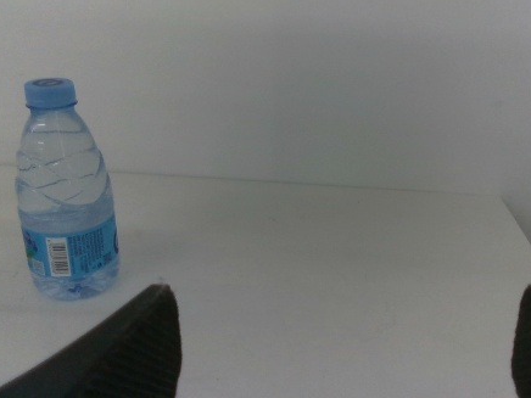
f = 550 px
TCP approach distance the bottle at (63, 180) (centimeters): 26
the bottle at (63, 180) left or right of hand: left
